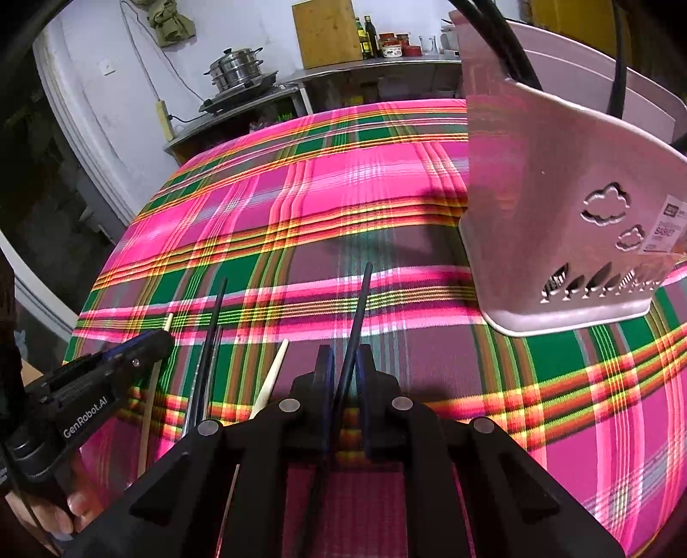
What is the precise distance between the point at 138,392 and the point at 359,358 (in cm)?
17.2

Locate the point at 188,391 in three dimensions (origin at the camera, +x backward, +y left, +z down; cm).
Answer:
(-13.7, 9.6, 6.4)

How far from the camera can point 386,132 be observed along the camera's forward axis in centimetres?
27.8

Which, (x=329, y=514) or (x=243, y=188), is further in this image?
(x=243, y=188)

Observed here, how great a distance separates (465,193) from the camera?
181mm

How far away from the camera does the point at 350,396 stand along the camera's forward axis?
117mm

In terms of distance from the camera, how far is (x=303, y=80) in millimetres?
823

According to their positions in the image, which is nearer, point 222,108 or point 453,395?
point 453,395

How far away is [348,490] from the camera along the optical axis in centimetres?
9.0

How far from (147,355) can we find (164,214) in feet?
0.854

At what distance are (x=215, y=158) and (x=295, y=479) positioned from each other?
1.609 ft

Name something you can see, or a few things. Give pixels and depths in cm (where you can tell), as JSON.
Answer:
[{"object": "black chopstick", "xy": [361, 301], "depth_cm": 14.6}, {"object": "pink utensil holder", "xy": [571, 206]}]

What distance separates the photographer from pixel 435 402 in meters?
0.105

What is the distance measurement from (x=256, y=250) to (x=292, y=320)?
0.076 meters

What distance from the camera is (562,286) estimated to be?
0.087 meters

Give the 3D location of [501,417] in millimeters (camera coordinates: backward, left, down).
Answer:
(-91, -71, 57)

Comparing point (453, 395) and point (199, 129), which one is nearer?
point (453, 395)

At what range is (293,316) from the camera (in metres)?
0.151
